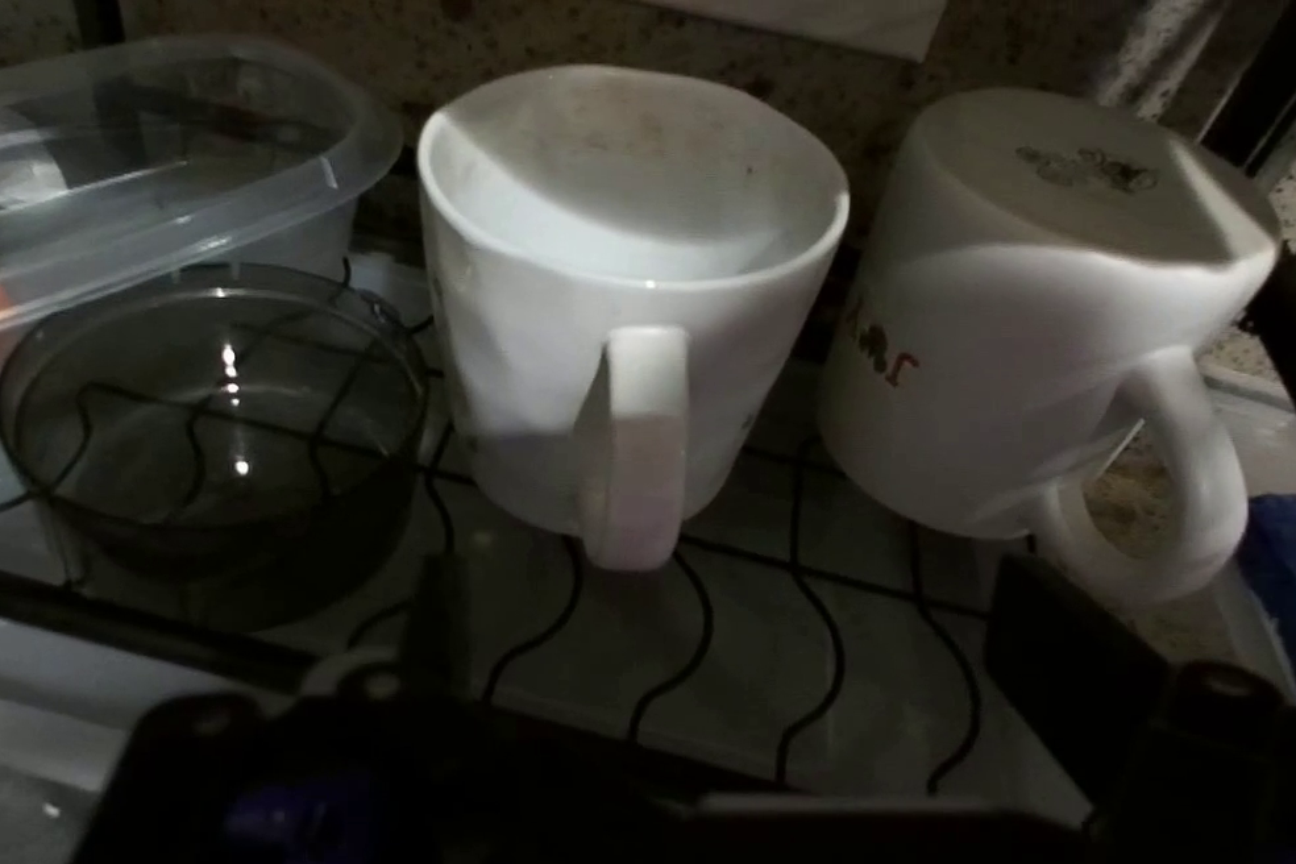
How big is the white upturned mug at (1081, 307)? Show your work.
True size: about 12.4 cm
Edges: (1003, 537), (1145, 123)
Size in pixels = sqrt((1145 - 1003)^2 + (537 - 123)^2) = 438 px
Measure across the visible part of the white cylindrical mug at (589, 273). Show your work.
True size: about 12.4 cm
Edges: (482, 489), (687, 78)
Size in pixels = sqrt((687 - 482)^2 + (489 - 78)^2) = 459 px
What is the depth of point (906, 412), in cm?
27.9
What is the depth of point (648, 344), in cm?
20.0
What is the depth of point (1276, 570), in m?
0.28
